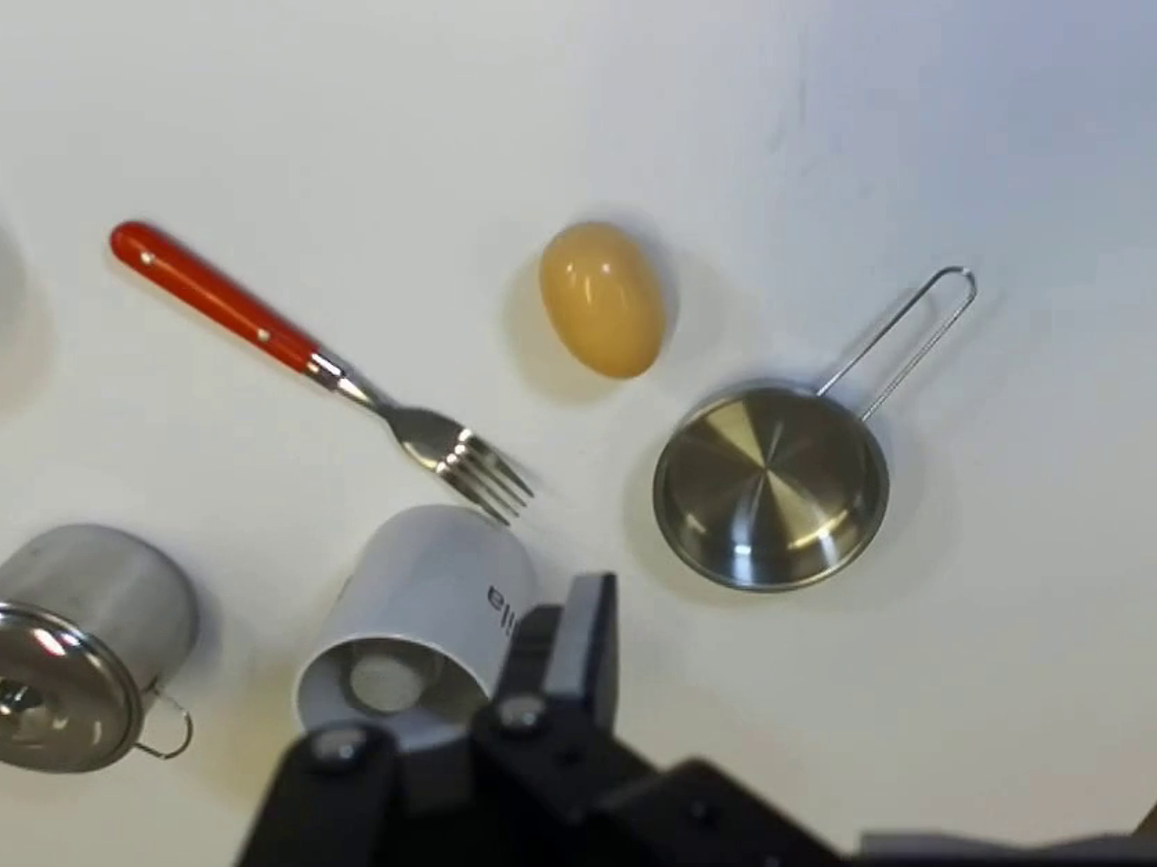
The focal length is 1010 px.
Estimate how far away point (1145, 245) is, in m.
0.395
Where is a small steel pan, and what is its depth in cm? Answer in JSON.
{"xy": [770, 488], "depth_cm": 42.7}
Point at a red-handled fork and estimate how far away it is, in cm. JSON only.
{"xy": [227, 304], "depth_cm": 40.5}
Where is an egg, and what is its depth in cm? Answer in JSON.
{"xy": [604, 302], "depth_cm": 37.6}
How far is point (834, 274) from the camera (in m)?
0.405
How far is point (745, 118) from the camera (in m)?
0.377
